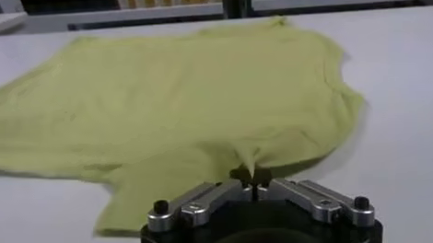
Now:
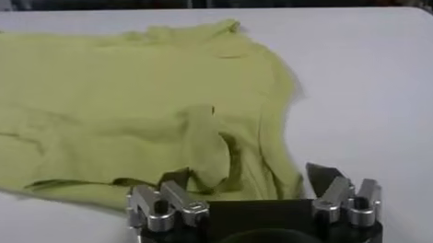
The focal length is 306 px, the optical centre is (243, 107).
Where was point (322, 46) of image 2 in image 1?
[352, 43]
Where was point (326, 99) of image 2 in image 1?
[357, 83]
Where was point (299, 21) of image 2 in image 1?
[330, 24]
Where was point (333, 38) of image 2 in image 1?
[362, 35]
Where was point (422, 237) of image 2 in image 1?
out of view
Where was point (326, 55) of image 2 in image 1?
[356, 50]
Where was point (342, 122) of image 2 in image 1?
[372, 100]
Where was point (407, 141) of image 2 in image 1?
[430, 111]
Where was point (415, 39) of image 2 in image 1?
out of view
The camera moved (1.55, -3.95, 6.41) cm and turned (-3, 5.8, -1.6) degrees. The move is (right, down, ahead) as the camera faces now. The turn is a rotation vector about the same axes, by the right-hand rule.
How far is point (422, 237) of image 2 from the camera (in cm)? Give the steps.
Match in image 1: out of view, so can't triangulate
Depth ≈ 20.2 cm
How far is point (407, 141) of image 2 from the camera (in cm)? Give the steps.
Match in image 1: (430, 111)
Lens distortion: small
Corrected for the turn = (430, 111) rotated by (3, -5.8, 1.6) degrees = (390, 100)
Shift in y = 100 - 141 = -41 px
Pixels from centre = 100 - 107 = -7 px
Depth = (focal length × move down - pixels from centre × move ahead) / shift = (306 × (-3.95) - (-7) × 6.41) / (-41) = (-1208.7 - (-44.87)) / (-41) = -1163.83 / (-41) = 28.4 cm
